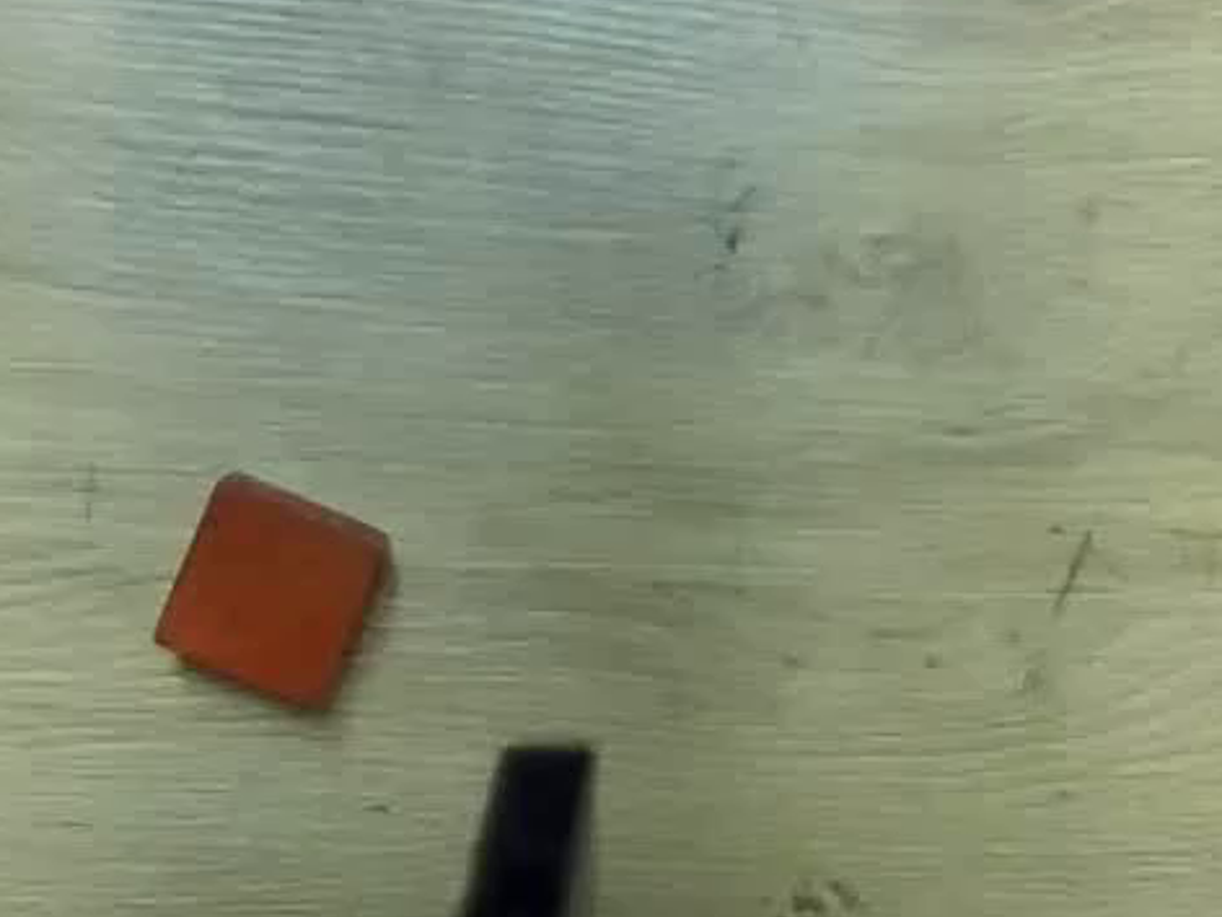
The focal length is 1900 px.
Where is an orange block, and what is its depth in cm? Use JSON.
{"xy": [273, 591], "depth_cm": 44.2}
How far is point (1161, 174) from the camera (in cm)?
46.9
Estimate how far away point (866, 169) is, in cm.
45.8
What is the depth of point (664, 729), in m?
0.469
